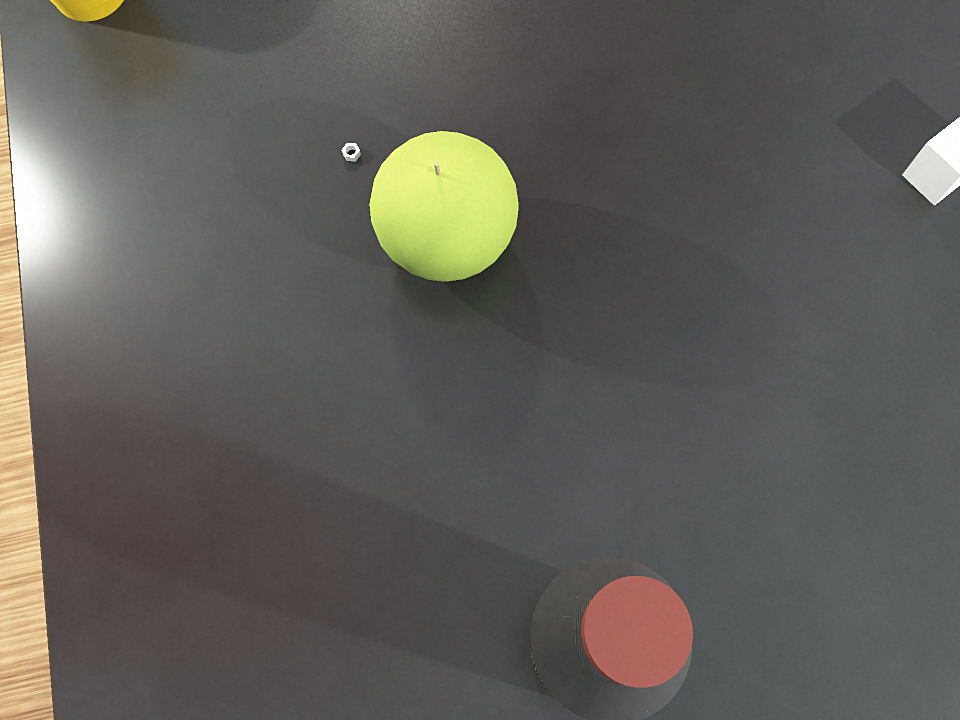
From the lens, the bottle near 615,638 is about 262 millimetres away.
The camera depth at the surface at 585,675 is 314 millimetres.
Of the surface at 461,269 and the surface at 558,665, the one farther from the camera is the surface at 461,269.
